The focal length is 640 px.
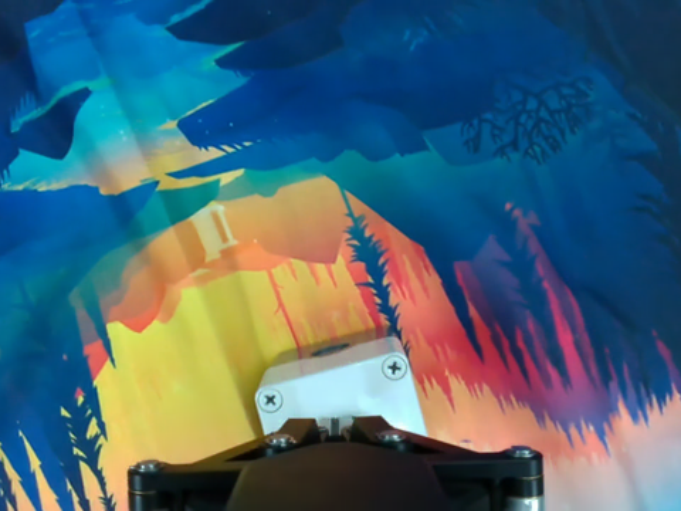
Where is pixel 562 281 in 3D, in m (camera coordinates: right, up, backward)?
(0.131, -0.015, -0.377)

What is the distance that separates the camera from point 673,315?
14.92 inches

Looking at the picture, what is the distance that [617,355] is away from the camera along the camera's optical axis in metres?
0.38

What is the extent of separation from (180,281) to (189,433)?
0.09 m

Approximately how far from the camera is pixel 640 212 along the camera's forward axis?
1.236 ft

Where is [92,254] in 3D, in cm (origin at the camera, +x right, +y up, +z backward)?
(-14.5, 0.0, -37.6)

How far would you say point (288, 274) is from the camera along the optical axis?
14.93 inches

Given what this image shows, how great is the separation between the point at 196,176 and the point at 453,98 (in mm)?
156

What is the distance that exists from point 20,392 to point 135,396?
0.224 feet

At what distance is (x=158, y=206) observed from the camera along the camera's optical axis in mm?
372

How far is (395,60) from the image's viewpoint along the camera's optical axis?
372 mm

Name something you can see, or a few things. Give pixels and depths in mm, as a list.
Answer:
- housing (338, 386): 302 mm

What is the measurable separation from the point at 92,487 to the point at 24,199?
0.578ft

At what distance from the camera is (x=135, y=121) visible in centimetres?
37.2

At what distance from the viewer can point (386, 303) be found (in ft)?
1.25
